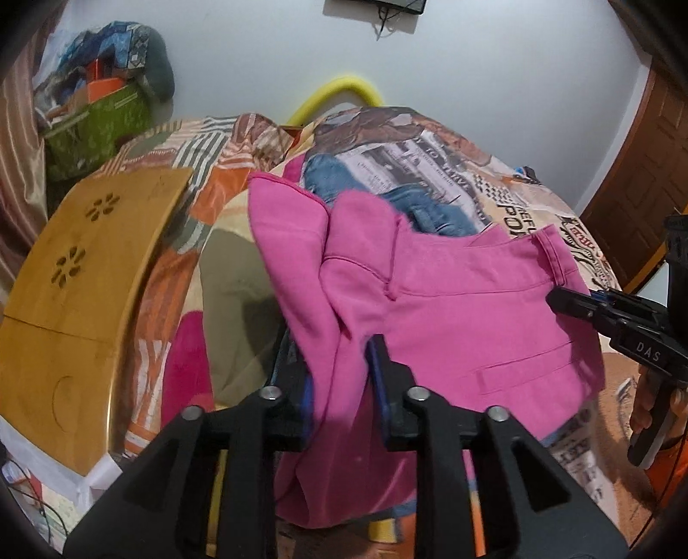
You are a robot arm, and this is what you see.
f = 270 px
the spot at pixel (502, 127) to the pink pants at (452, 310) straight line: 1585 mm
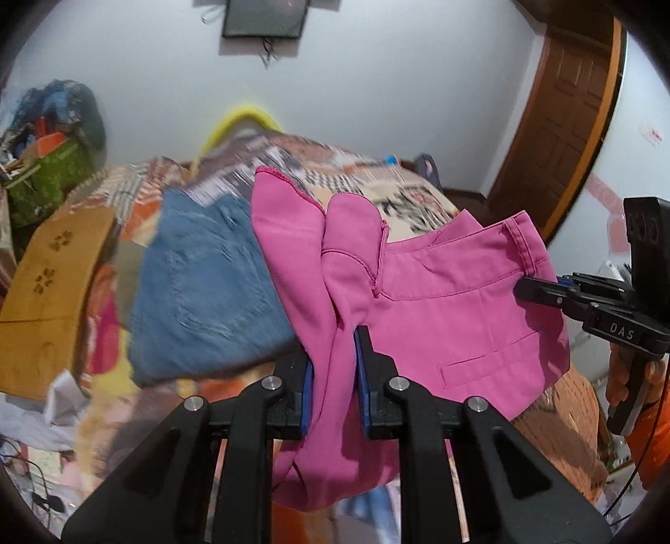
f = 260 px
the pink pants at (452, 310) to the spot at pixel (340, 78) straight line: 1474 mm
